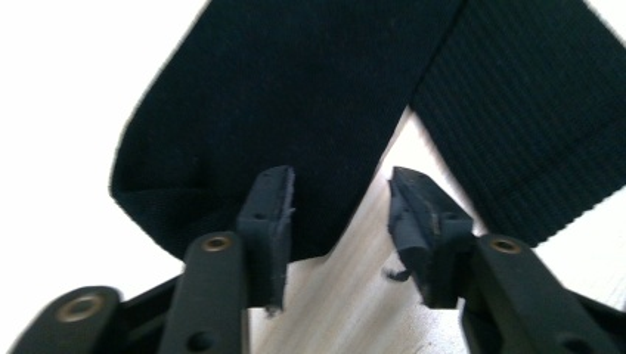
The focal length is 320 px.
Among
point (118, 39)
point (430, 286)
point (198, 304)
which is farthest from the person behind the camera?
point (118, 39)

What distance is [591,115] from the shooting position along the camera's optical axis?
11.3cm

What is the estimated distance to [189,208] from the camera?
9.9cm

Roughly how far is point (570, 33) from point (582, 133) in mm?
39

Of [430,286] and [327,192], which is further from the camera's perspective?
[327,192]

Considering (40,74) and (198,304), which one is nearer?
(198,304)

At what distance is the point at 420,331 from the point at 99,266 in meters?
0.119

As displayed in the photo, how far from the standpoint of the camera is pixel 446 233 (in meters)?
0.073

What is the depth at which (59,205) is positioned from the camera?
4.89 inches

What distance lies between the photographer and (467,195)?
0.373 ft

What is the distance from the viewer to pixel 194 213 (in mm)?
99

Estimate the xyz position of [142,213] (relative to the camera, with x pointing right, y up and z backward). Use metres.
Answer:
(-0.056, -0.012, -0.105)

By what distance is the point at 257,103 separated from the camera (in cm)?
11.5

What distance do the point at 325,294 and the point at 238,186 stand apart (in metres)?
0.049

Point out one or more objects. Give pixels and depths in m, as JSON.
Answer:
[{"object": "folded sock", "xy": [281, 103], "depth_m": 0.115}]

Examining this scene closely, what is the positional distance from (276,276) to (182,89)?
0.079 metres

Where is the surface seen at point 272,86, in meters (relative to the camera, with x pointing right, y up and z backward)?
(-0.015, 0.035, -0.122)

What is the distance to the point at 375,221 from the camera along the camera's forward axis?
11.5 cm
